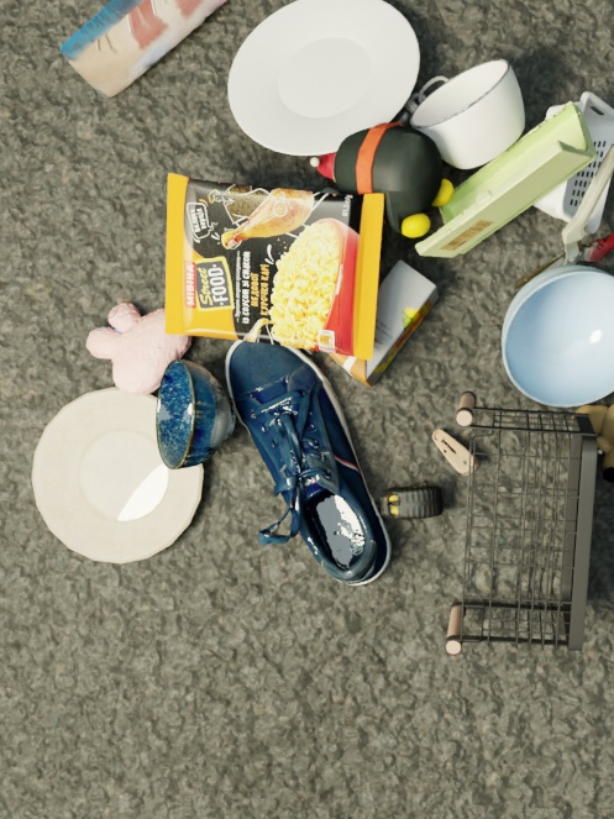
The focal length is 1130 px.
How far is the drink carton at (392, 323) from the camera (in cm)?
119.1
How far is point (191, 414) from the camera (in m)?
1.140
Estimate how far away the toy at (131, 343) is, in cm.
121.8
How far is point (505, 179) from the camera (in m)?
1.100
